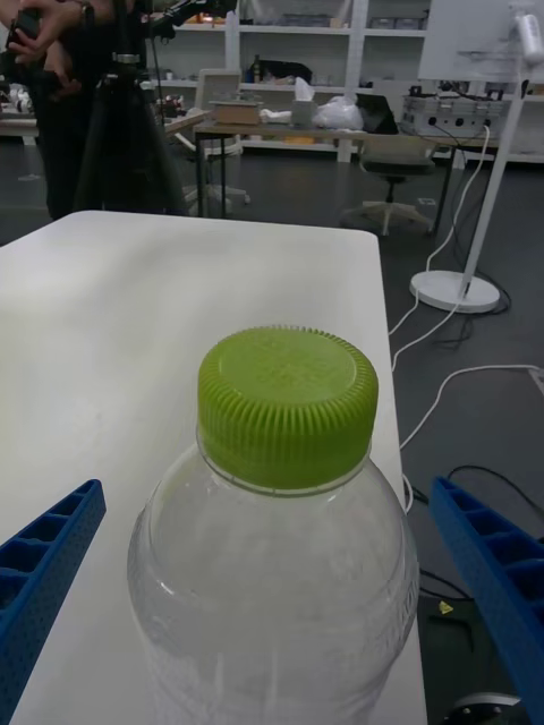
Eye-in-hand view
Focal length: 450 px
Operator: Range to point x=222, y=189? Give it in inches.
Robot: Looks like 129.4 inches.
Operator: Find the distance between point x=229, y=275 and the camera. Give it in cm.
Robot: Approximately 63.8 centimeters.
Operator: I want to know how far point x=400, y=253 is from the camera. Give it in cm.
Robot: Approximately 292.0 centimeters.
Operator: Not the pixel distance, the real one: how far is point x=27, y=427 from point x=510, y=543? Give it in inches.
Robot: approx 13.9 inches
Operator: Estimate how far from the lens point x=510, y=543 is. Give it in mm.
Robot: Close to 134 millimeters.
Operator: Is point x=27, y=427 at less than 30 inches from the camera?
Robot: yes
